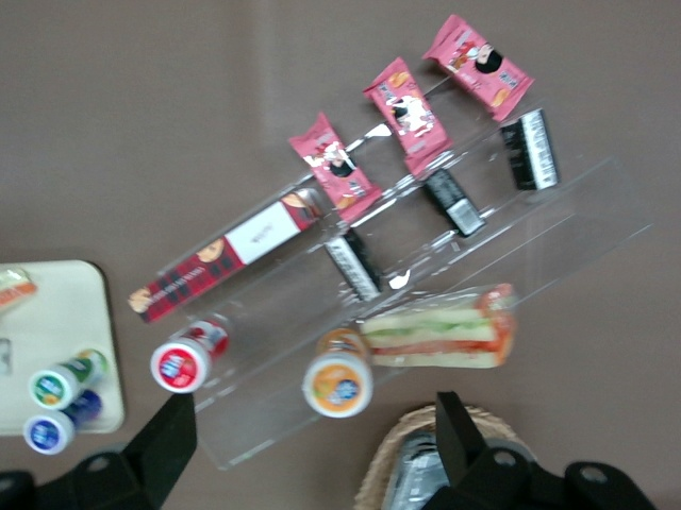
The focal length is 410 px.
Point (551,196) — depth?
~53.4 centimeters
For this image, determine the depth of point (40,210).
~58.7 centimeters
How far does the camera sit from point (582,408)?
~57.3 centimeters
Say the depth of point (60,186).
~57.9 centimeters
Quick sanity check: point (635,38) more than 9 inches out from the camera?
yes
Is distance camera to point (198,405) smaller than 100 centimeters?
yes
